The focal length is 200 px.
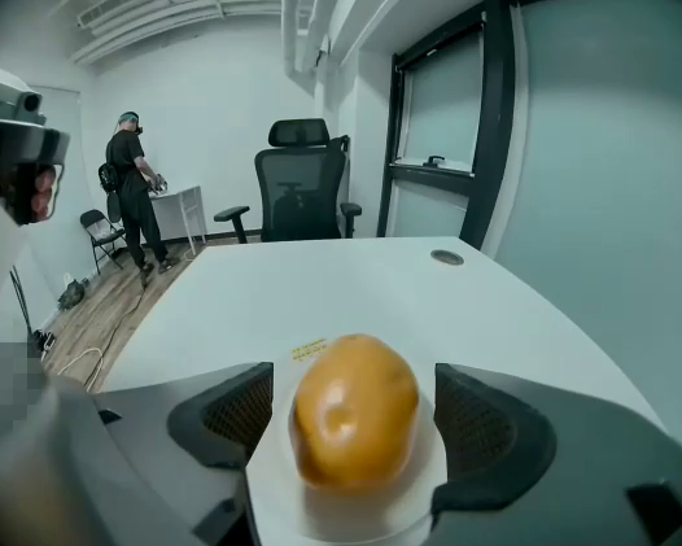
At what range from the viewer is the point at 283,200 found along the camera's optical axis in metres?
1.099

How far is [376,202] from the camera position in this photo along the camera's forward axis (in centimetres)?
158.9

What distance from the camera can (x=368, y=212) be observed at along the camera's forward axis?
1625 mm

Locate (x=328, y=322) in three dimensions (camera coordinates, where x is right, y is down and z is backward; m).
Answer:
(-0.015, 0.059, -0.231)

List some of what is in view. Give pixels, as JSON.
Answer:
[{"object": "person", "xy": [135, 193]}, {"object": "small white plate", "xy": [357, 511]}]

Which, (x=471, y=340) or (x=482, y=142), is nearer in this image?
(x=471, y=340)

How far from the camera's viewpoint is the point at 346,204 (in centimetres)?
90.0

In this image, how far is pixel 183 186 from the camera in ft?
6.421

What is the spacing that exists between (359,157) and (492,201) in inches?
40.92

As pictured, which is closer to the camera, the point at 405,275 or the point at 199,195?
the point at 405,275

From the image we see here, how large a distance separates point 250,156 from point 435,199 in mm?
2172

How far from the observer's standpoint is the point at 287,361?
18.4cm

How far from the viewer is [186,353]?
0.179 m

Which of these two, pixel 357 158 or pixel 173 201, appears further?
pixel 173 201

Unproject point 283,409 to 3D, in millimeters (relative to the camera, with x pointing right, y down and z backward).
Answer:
(-49, 114, -143)

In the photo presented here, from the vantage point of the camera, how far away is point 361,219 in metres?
1.654

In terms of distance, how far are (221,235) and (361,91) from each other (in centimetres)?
237.7

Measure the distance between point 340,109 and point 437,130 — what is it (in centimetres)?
117.8
